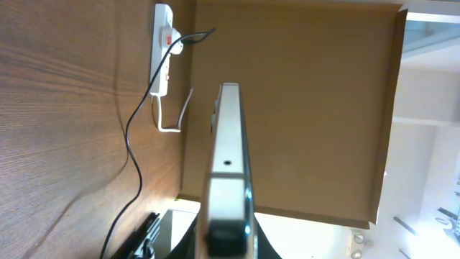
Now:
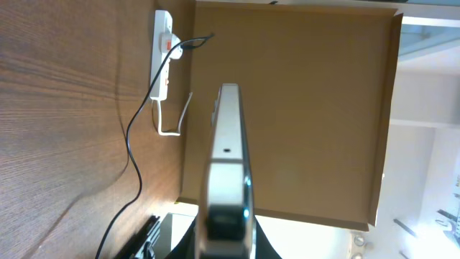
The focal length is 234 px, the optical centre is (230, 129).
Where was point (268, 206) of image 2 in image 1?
[268, 203]
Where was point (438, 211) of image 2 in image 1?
[438, 209]
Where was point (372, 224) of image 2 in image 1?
[373, 222]
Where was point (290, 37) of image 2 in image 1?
[292, 32]
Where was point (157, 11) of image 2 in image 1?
[157, 5]
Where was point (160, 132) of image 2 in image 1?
[160, 129]
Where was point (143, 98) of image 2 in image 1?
[143, 95]
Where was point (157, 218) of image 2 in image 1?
[157, 215]
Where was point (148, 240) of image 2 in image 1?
[148, 237]
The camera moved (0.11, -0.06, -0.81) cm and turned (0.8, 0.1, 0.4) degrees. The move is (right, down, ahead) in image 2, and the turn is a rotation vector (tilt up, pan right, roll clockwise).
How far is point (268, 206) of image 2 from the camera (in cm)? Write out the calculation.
In image 1: (268, 203)
Lens distortion: small
Without the rotation = (268, 203) rotated by (-0.8, -0.1, -0.4) degrees = (268, 206)
Disparity in x = 268 - 268 = 0 px, too small to triangulate
Depth ≈ 95.4 cm
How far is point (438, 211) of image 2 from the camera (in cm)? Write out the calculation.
In image 1: (438, 209)
Lens distortion: small
Without the rotation = (438, 209) rotated by (-0.8, -0.1, -0.4) degrees = (439, 211)
Disparity in x = 439 - 438 = 1 px, too small to triangulate
Depth ≈ 230.7 cm
